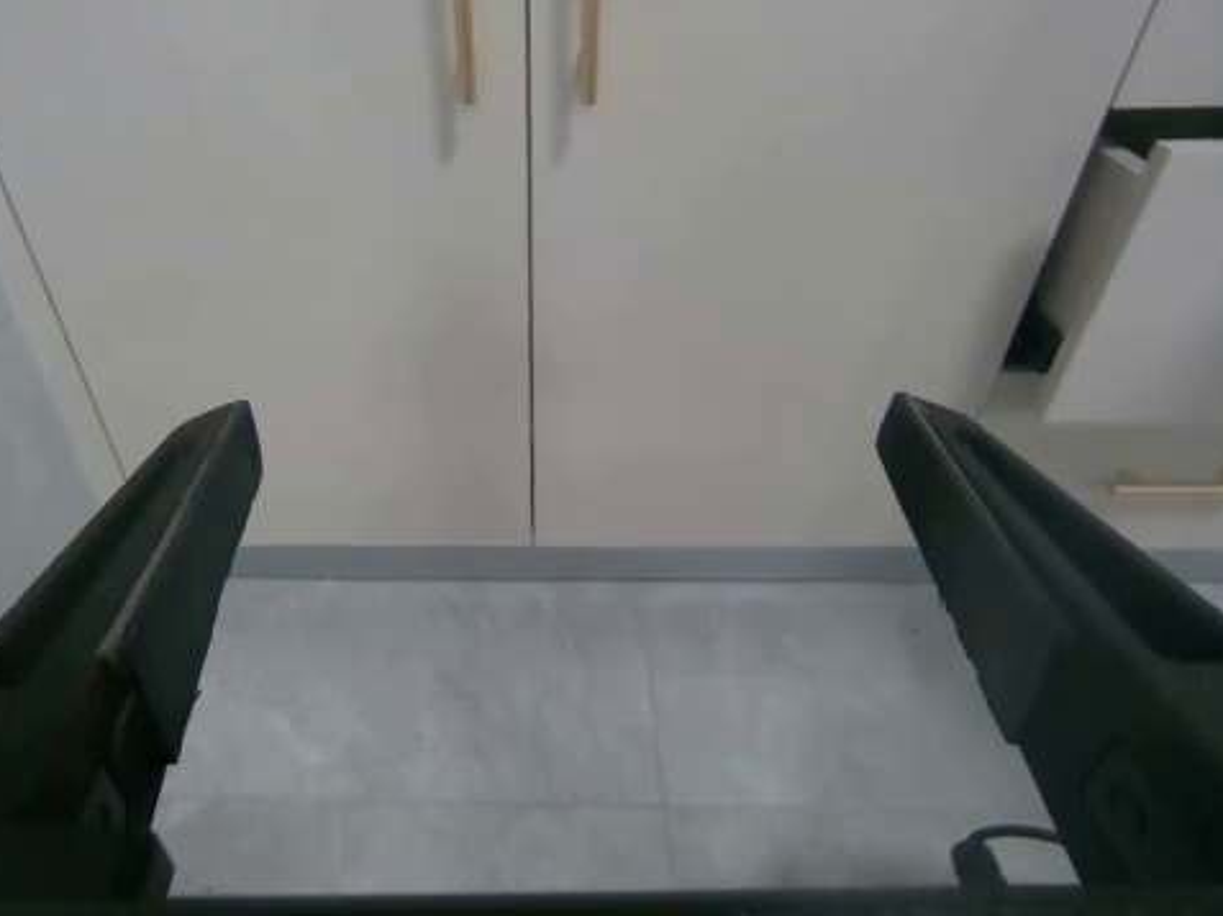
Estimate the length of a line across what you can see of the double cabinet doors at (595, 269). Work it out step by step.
True size: about 82.0 cm
Edges: (44, 269), (1031, 269)
Apparent size = 1031 - 44 = 987 px
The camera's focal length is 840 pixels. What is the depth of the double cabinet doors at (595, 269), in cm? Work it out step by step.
Depth = focal length * true size / apparent size = 840 * 82.0 / 987 = 69.8 cm
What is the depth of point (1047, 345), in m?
0.708
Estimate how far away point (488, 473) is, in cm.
85.1
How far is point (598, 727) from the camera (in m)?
0.882
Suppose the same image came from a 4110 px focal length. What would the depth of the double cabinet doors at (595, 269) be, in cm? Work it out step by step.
Depth = focal length * true size / apparent size = 4110 * 82.0 / 987 = 341.5 cm
